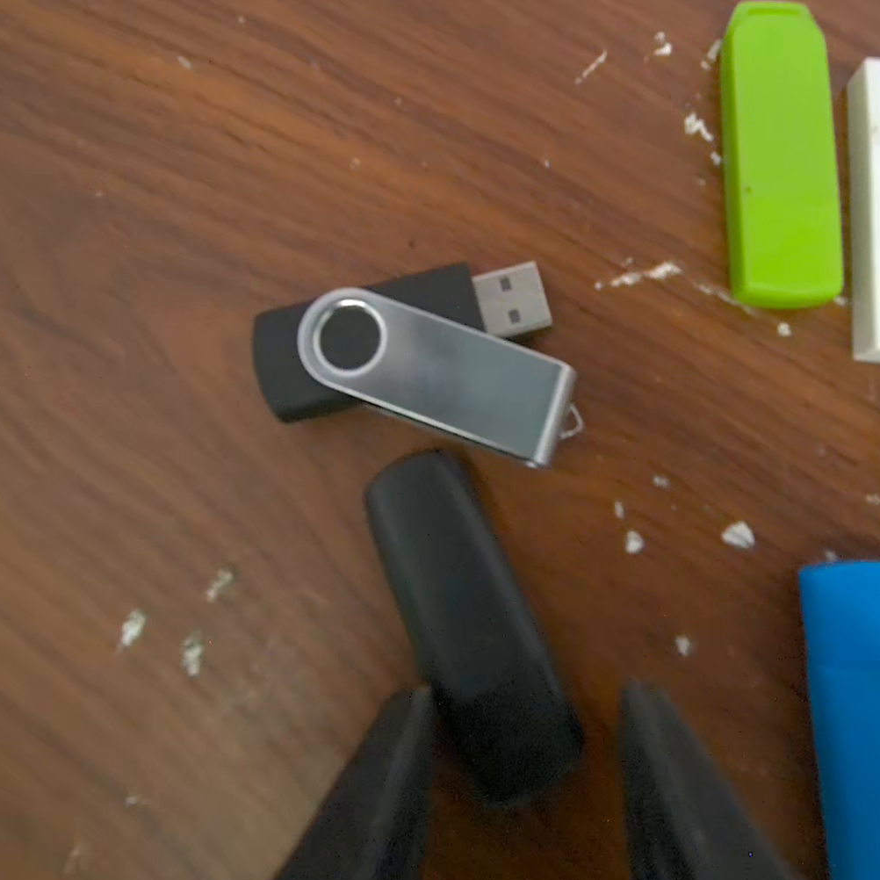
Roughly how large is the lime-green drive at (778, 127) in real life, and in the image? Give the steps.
Physical span ~ 6.1 cm
Edge pixels: (773, 2), (787, 307)
Span in pixels = sqrt((787 - 773)**2 + (307 - 2)**2) = 305 px
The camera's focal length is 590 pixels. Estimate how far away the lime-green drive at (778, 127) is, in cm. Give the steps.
Depth = focal length * physical span / span in pixels = 590 * 6.1 / 305 = 11.8 cm
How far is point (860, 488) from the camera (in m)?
0.11
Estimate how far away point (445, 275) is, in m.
0.11
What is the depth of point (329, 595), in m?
0.10
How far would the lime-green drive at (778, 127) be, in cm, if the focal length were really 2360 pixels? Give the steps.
Depth = focal length * physical span / span in pixels = 2360 * 6.1 / 305 = 47.2 cm
